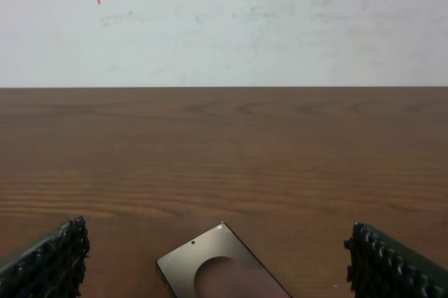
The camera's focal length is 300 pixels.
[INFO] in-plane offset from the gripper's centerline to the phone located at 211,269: 11 mm left and 143 mm down
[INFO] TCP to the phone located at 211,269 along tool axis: 106 mm
